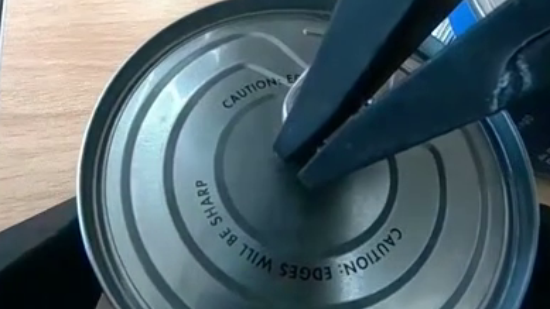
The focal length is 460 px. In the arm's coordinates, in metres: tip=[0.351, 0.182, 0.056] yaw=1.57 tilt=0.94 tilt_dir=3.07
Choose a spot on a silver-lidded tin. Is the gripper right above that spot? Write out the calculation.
Silver-lidded tin: pixel (307, 219)
Where the gripper would land: (296, 202)
Gap right in the image ≈ -0.002 m
Gap up in the image ≈ -0.013 m
Image right, in the arm's axes = (cos(yaw), sin(yaw)) = (cos(1.57), sin(1.57)) = (0.001, 1.000)
Image up, in the arm's axes = (-sin(yaw), cos(yaw)) = (-1.000, 0.001)
Move = gap right · image right + gap up · image up = -0.002 · (0.001, 1.000) + (-0.013) · (-1.000, 0.001) = (0.013, -0.002) m
Target = tip + move = (0.351, 0.182) + (0.013, -0.002) = (0.364, 0.180) m
Length of the move = √(0.013² + (-0.002)²) = 0.013 m
Lined up (within 0.02 m)? 0.013 < 0.02, so yes
